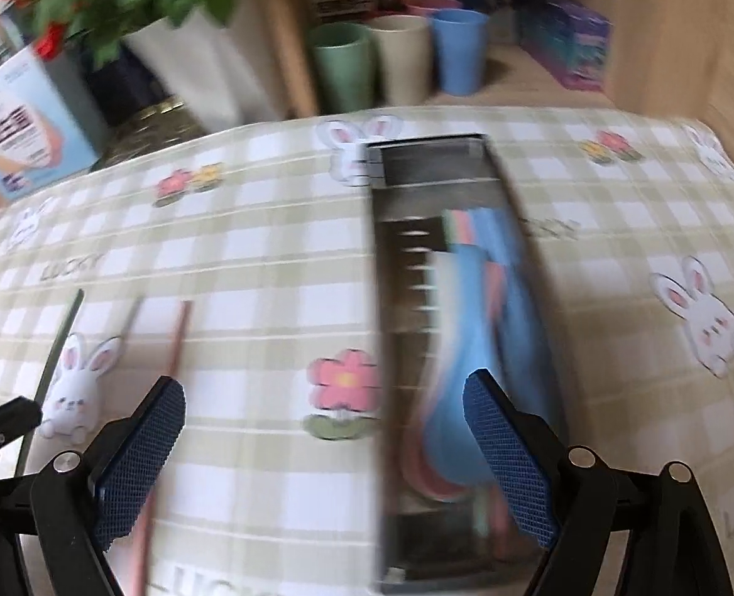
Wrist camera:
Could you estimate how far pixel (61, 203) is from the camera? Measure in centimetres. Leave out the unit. 38.0
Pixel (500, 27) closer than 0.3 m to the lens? No.
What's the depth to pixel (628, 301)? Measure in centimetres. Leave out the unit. 22.4
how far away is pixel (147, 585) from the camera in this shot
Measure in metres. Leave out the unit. 0.149
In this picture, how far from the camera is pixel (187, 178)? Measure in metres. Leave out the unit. 0.354
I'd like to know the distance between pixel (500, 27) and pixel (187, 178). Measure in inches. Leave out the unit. 22.1
